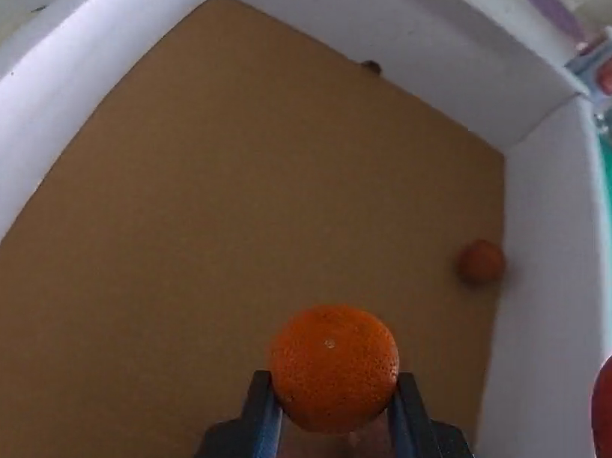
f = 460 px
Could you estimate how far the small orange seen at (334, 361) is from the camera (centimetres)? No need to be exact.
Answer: Its depth is about 11 cm.
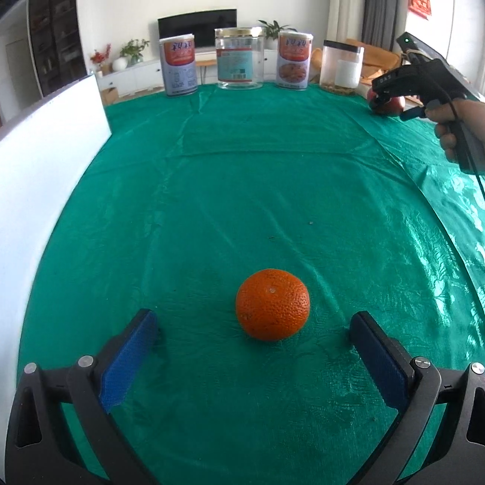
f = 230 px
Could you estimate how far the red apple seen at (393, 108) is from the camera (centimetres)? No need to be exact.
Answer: Its depth is about 28 cm.
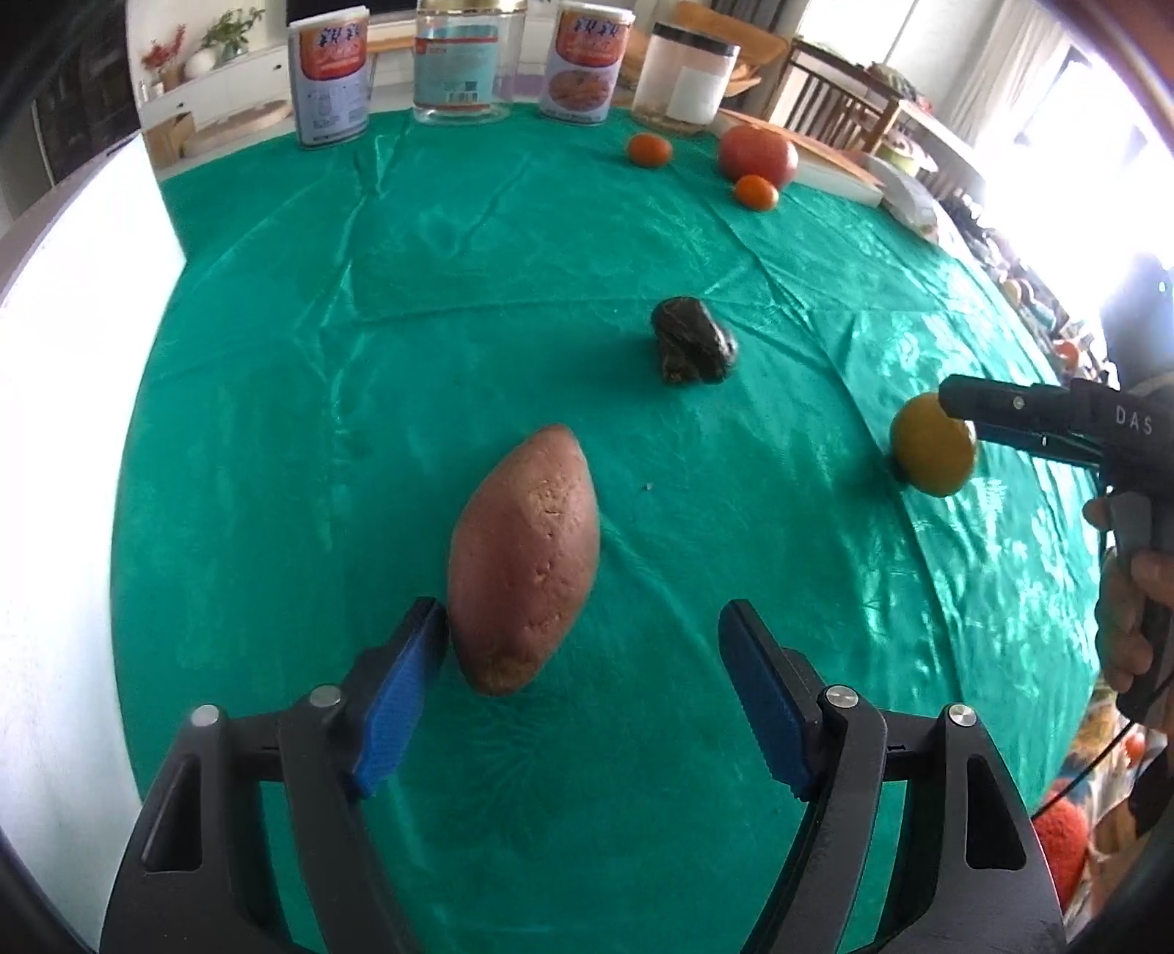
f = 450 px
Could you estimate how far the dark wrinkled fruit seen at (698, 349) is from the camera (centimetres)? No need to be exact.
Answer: Its depth is about 16 cm.
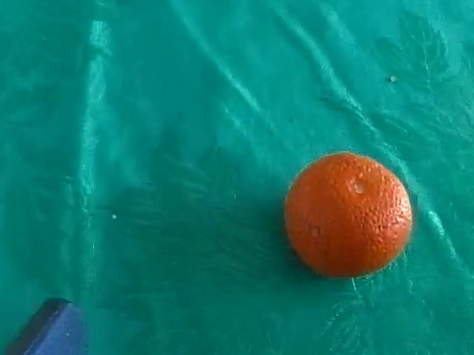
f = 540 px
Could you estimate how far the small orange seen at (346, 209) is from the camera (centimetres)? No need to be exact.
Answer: Its depth is about 13 cm.
